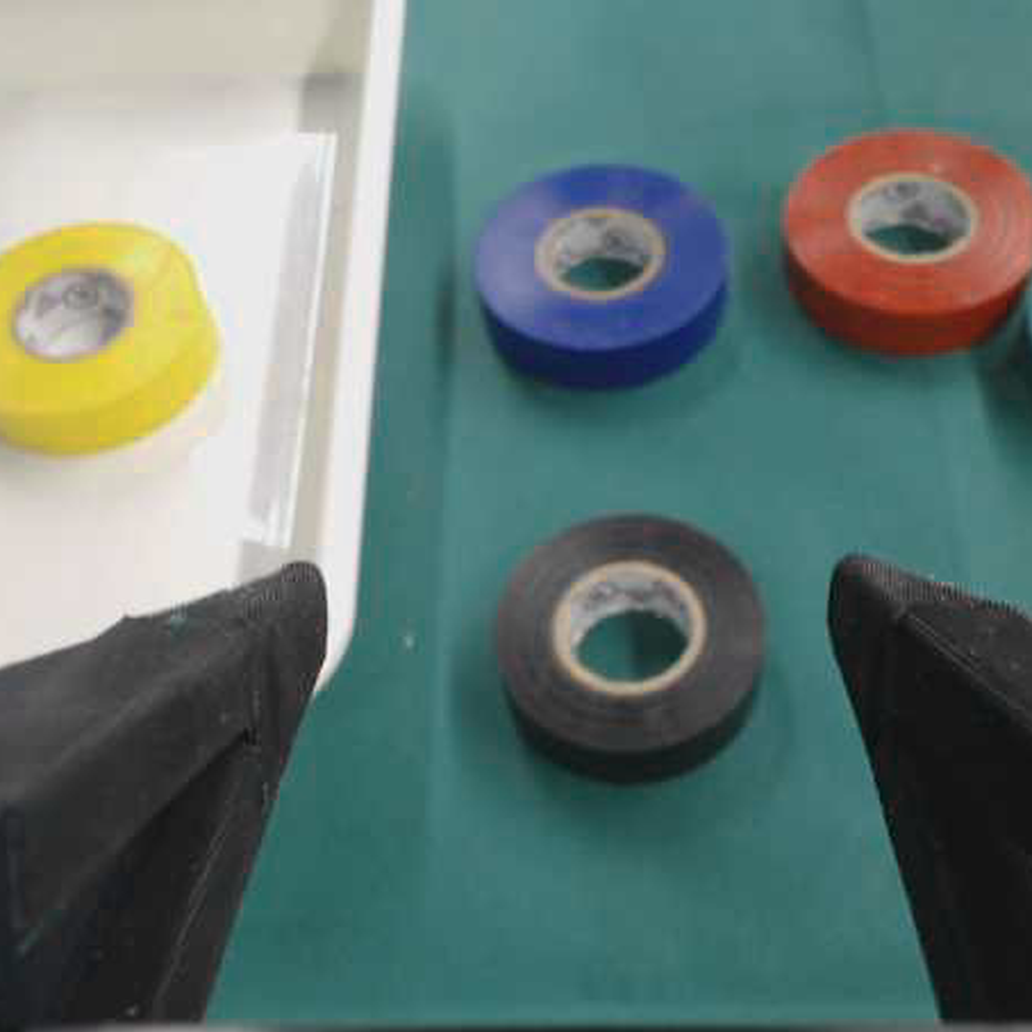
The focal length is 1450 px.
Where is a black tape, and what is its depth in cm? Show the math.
Location: (648, 728)
Opposite edges: (498, 648), (762, 648)
Span in pixels = 762 - 498 = 264 px
Real span ~ 6.4 cm
Depth = focal length * real span / span in pixels = 1450 * 6.4 / 264 = 35.2 cm
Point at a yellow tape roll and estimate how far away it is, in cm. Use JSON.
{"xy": [82, 335], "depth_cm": 42.1}
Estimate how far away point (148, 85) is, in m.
0.50
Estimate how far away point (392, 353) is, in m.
0.43
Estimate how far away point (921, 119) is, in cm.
46.8
